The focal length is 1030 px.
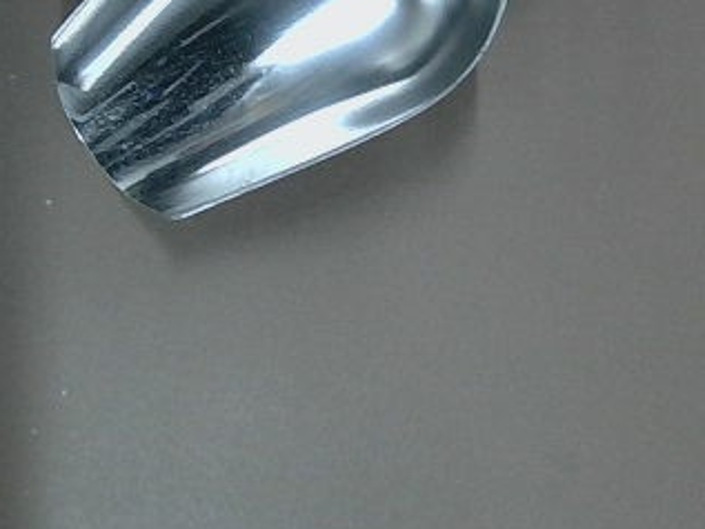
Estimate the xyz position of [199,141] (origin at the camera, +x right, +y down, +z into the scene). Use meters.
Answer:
(-0.047, -0.038, 0.311)

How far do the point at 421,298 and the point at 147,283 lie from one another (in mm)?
91

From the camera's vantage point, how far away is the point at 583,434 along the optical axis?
362 millimetres

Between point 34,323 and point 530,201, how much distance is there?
170 mm

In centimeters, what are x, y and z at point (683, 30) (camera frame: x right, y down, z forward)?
(11.1, -7.9, 35.3)

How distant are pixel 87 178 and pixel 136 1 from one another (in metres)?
0.064

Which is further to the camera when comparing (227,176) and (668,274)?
(668,274)

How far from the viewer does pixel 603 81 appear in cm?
35.1

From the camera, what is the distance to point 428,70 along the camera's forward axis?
30.7 centimetres

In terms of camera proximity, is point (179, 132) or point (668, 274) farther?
point (668, 274)

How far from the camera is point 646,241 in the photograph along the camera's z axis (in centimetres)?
35.8

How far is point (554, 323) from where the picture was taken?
1.171 feet

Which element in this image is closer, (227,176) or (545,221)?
(227,176)

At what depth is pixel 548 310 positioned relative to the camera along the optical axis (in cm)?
35.6

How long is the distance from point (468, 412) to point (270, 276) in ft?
0.265

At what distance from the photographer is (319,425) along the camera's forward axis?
1.147 feet

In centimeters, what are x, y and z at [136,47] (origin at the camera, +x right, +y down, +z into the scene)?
(-6.5, -6.6, 30.4)

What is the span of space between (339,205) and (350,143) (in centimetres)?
3.7

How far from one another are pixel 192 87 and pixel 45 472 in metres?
0.137

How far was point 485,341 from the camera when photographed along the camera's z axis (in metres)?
0.354

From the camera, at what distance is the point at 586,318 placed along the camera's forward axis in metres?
0.358
